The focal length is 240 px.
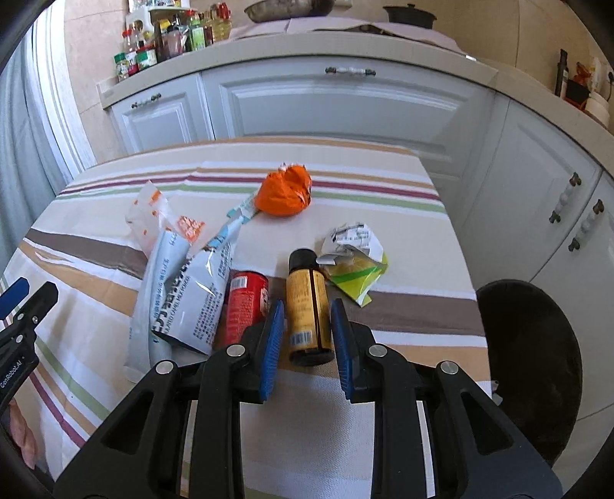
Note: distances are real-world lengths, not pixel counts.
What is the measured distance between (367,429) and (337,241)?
0.375 feet

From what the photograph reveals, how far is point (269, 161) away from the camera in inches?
10.83

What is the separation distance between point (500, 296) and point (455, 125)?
0.513m

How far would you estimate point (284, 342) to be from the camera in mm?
128

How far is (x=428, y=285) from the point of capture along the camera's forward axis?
0.149 m

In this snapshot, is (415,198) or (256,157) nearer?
(415,198)

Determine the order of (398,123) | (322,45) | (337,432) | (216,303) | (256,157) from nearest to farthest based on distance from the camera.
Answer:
(337,432), (216,303), (256,157), (322,45), (398,123)

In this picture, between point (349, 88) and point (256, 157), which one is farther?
point (349, 88)

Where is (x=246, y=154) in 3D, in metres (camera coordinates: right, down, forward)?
(-0.082, -0.124, 0.292)

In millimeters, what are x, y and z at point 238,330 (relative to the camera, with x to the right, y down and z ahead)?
(-36, 43, 113)

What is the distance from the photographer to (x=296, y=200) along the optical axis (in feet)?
0.608

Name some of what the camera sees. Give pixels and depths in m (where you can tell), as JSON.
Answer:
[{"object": "red bottle", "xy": [245, 303], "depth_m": 0.123}, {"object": "striped tablecloth", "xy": [383, 184], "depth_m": 0.234}, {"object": "dotted clear bag", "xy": [150, 215]}, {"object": "orange crumpled wrapper", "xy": [285, 192], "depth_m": 0.178}, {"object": "green-white wrapper", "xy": [357, 260]}, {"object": "yellow bottle", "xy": [307, 288], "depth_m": 0.128}]

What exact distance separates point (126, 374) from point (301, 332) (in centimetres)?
12.6

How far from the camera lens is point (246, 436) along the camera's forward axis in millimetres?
91

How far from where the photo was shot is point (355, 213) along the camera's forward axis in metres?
0.202

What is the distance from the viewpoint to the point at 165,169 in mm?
288

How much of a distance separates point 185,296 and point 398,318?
12.7 centimetres

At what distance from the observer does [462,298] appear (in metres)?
0.140
